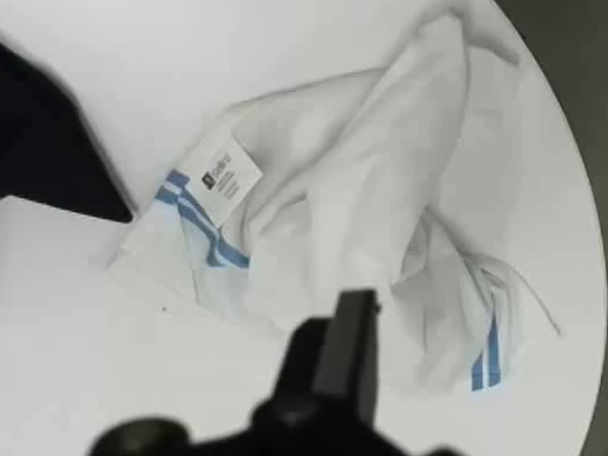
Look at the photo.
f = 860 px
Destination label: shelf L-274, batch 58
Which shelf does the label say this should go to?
It should go to shelf L-274.

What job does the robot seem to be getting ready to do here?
Handling or folding a cloth

What distance separates point [506, 162] from the camera, in millimeters? A rough figure will do.
548 millimetres

Tell me whether point [239, 311] is closer to the camera than the crumpled white towel at [352, 193]. Return a boolean.
false

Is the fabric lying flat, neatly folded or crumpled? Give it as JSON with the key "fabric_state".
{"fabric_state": "crumpled"}

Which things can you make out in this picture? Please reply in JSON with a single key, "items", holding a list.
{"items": ["white cloth with blue stripes", "white tag with black print", "white surface with a curved edge", "black pointed object", "dark gripper"]}

Is point [513, 218] more distant from the camera than 1000 millimetres? Return a boolean.
false

So how far away from us is point [493, 288] in this picture, in millimeters? A rough figure will do.
574 millimetres

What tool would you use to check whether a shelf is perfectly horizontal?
A spirit level

